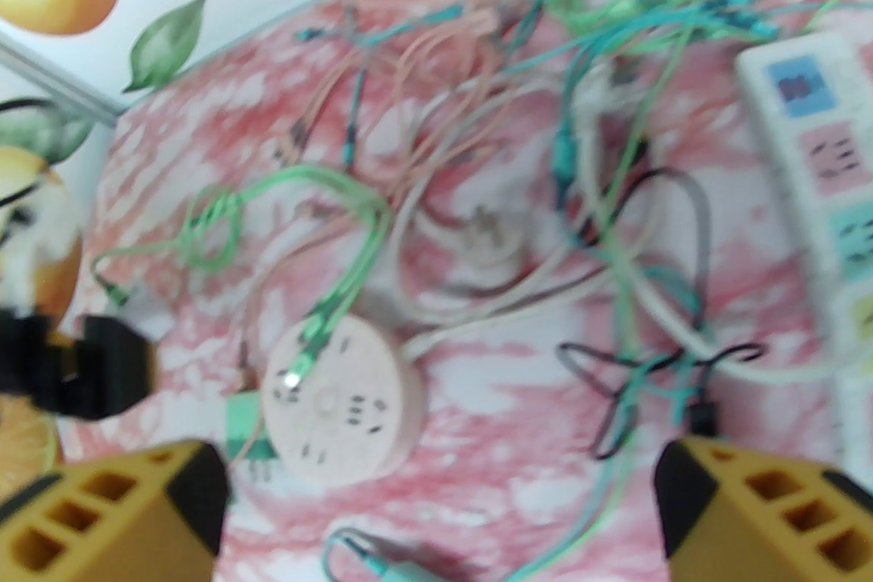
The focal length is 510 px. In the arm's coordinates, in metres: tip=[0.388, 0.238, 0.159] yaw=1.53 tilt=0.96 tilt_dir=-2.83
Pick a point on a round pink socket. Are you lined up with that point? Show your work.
Round pink socket: at (341, 399)
Where the gripper would land if lowered vertically: (591, 453)
Offset right in the image ≈ -0.126 m
Offset up in the image ≈ 0.032 m
Image right, in the arm's axes = (cos(yaw), sin(yaw)) = (cos(1.53), sin(1.53)) = (0.041, 0.999)
Image up, in the arm's axes = (-sin(yaw), cos(yaw)) = (-0.999, 0.041)
Move = offset right × image right + offset up × image up = -0.126 × (0.041, 0.999) + 0.032 × (-0.999, 0.041) = (-0.037, -0.125) m
Goal = tip + move = (0.388, 0.238) + (-0.037, -0.125) = (0.351, 0.113) m
Distance to move = √((-0.037)² + (-0.125)²) = 0.130 m
Lined up (within 0.02 m)? 0.130 ≥ 0.02, so no
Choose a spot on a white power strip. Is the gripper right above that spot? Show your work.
White power strip: at (853, 194)
Where the gripper would land if lowered vertically: (591, 453)
Offset right in the image ≈ 0.149 m
Offset up in the image ≈ 0.093 m
Image right, in the arm's axes = (cos(yaw), sin(yaw)) = (cos(1.53), sin(1.53)) = (0.041, 0.999)
Image up, in the arm's axes = (-sin(yaw), cos(yaw)) = (-0.999, 0.041)
Move = offset right × image right + offset up × image up = 0.149 × (0.041, 0.999) + 0.093 × (-0.999, 0.041) = (-0.087, 0.153) m
Goal = tip + move = (0.388, 0.238) + (-0.087, 0.153) = (0.301, 0.391) m
Distance to move = √((-0.087)² + 0.153²) = 0.176 m
Lined up (within 0.02 m)? 0.176 ≥ 0.02, so no
